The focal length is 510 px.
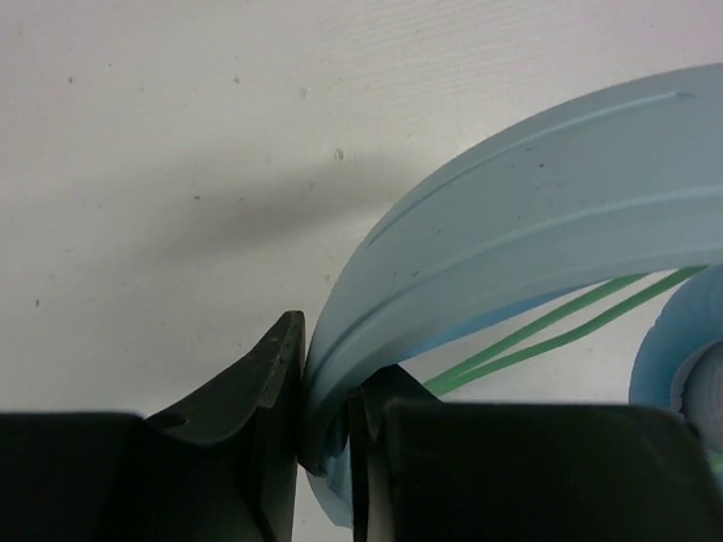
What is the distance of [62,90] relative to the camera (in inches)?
12.45

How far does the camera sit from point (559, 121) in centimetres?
9.1

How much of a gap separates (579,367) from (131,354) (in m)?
0.313

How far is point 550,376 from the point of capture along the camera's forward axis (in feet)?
1.201

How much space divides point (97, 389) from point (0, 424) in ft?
1.155

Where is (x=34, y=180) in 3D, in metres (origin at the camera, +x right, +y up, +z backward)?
(-0.214, 0.060, -0.320)

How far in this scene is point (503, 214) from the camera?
0.085 meters

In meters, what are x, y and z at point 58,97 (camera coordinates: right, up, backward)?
(-0.196, 0.112, -0.316)

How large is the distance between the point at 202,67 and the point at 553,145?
294 millimetres

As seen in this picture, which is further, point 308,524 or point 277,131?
point 308,524

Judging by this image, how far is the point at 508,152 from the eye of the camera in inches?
3.66

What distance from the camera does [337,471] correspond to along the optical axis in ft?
0.393

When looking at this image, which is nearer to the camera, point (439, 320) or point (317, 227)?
point (439, 320)

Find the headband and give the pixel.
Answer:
(538, 199)

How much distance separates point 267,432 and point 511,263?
46 mm

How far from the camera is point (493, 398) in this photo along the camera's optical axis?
364 mm

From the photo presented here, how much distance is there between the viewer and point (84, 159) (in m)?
0.322

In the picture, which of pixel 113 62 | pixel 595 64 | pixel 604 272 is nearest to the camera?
pixel 604 272
